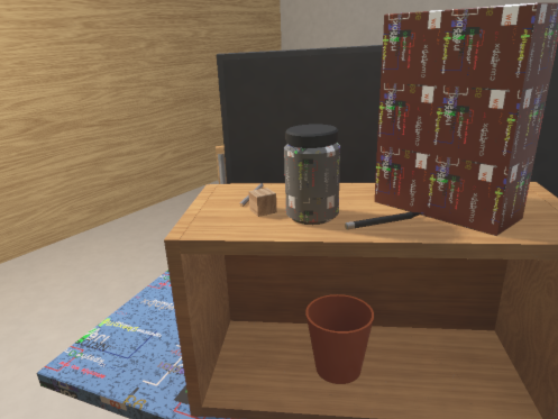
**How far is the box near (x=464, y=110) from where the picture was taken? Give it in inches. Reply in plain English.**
Roughly 18.2 inches.

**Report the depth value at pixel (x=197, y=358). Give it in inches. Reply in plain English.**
It's 21.9 inches away.

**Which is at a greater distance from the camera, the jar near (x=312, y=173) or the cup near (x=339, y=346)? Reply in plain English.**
Looks like the cup.

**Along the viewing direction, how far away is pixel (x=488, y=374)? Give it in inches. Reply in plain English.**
It's roughly 24.5 inches from the lens.

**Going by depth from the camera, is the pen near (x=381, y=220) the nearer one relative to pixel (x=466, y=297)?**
yes

